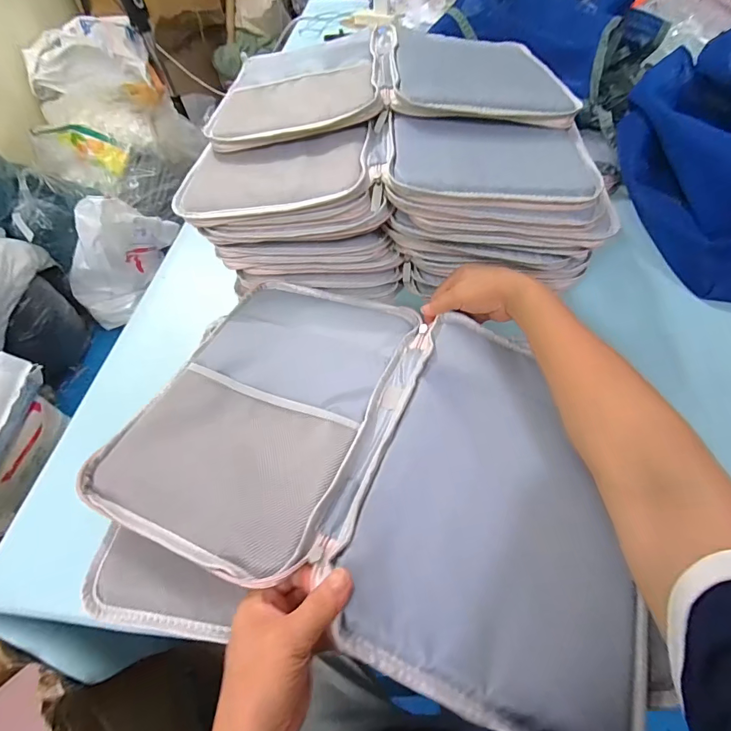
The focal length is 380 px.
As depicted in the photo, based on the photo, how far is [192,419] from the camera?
375 mm

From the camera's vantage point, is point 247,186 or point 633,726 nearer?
point 633,726

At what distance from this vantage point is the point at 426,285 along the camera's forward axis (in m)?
0.516

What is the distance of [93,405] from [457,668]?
460 millimetres

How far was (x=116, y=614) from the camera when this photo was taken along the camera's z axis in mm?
305

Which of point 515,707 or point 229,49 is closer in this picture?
point 515,707

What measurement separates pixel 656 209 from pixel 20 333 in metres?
1.527

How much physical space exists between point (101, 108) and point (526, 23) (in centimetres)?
144.2

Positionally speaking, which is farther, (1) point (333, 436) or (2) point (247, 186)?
(2) point (247, 186)

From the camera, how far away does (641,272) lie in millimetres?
537

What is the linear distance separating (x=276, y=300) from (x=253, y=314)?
0.034 meters

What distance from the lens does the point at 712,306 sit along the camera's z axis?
1.649ft

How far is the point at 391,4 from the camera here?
105.1cm

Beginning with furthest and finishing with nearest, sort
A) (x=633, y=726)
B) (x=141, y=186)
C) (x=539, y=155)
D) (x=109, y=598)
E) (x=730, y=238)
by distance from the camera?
(x=141, y=186) → (x=730, y=238) → (x=539, y=155) → (x=109, y=598) → (x=633, y=726)

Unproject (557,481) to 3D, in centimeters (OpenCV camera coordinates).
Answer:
(16.2, 9.8, 32.2)

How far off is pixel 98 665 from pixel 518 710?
412 millimetres

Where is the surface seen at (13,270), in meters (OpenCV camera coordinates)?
(-1.006, -0.271, 1.091)

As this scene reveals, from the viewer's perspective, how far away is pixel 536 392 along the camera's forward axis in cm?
37.5

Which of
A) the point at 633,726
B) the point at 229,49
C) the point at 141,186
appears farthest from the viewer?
the point at 229,49

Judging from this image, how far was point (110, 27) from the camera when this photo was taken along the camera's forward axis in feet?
4.398

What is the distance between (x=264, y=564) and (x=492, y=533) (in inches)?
6.89

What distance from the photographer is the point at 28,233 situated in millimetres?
1197

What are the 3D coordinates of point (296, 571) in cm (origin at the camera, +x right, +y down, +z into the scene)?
(-5.0, 14.9, 27.5)
